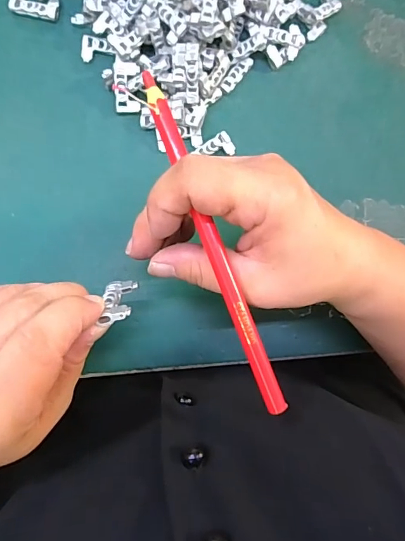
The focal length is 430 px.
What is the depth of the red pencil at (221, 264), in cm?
19.5
